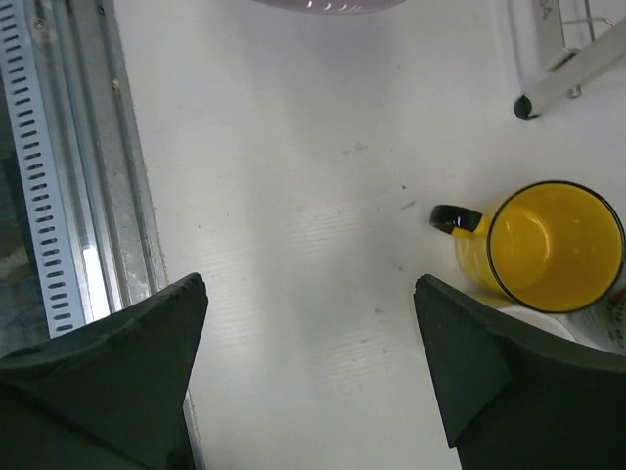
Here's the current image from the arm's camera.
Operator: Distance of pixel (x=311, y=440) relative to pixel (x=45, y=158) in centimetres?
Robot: 37.3
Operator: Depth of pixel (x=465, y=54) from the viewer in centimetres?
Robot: 34.0
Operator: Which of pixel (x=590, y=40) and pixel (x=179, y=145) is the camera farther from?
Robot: pixel (x=179, y=145)
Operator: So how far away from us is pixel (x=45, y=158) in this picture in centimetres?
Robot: 37.4
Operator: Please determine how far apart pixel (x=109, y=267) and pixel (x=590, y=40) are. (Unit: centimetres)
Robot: 43.8
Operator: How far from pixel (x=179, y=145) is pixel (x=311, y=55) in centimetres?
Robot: 15.0
